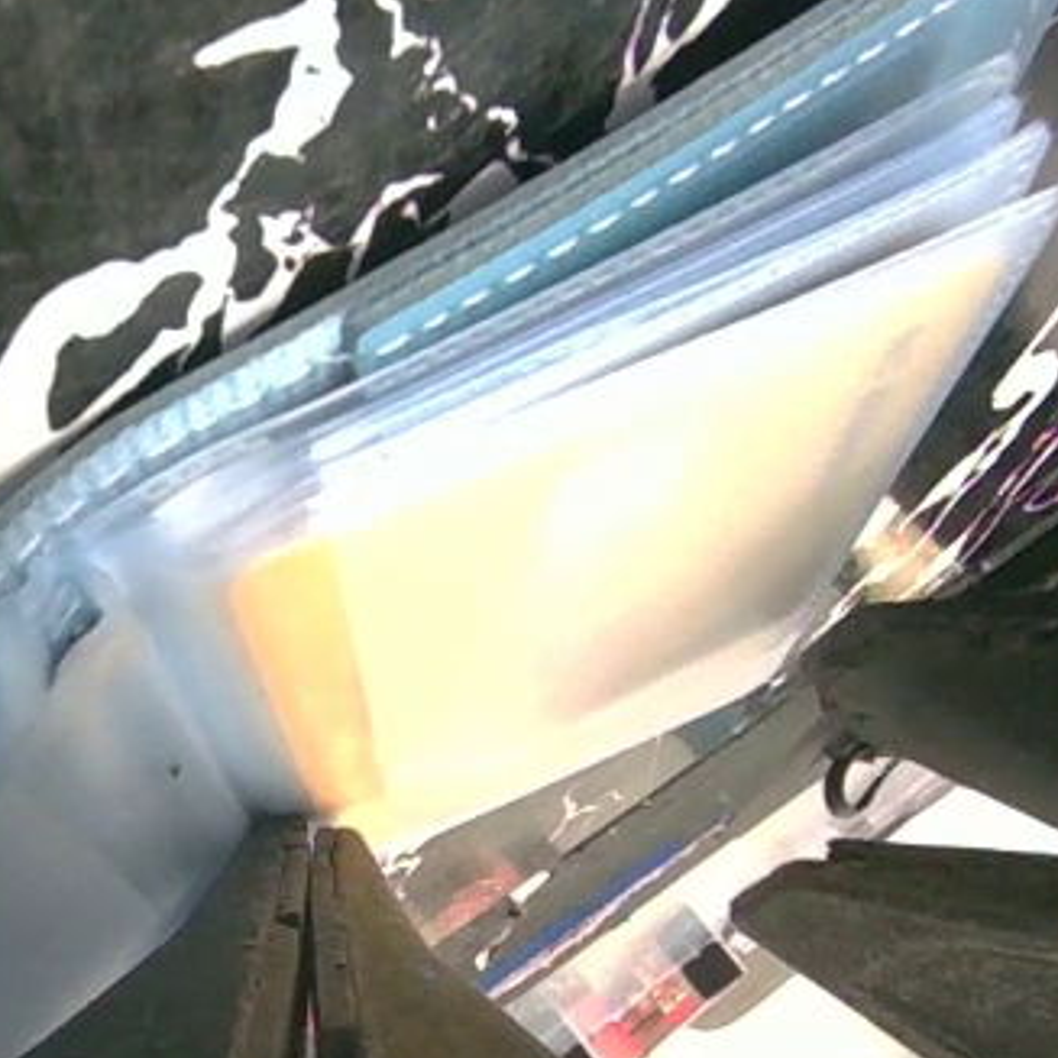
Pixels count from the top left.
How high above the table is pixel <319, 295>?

Its height is 0.0 centimeters.

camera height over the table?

It's 4.6 centimeters up.

